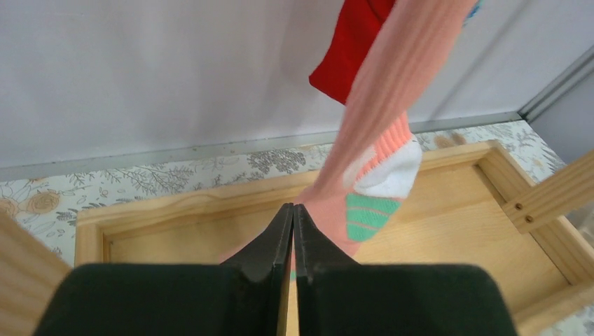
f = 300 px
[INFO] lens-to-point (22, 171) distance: 0.331 meters.
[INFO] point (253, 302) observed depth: 0.041 meters.
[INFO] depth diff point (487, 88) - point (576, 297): 0.218 meters.
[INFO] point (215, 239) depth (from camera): 0.328 meters.
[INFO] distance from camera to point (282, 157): 0.428 meters.
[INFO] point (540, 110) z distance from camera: 0.655 meters.
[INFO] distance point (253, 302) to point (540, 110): 0.830 meters.
